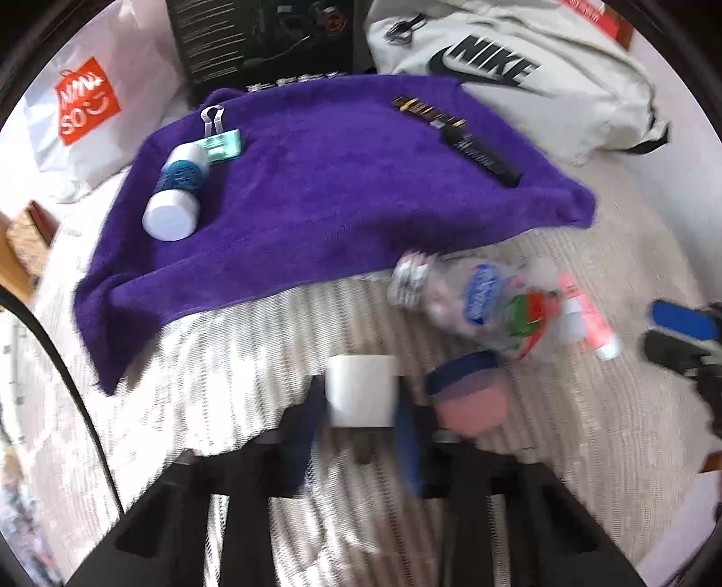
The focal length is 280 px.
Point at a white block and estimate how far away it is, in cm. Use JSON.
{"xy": [362, 384], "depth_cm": 10.4}
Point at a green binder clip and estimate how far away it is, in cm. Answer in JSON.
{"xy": [221, 145], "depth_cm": 18.5}
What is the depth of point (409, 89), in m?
0.221
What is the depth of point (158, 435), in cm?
11.5
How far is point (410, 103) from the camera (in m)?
0.217
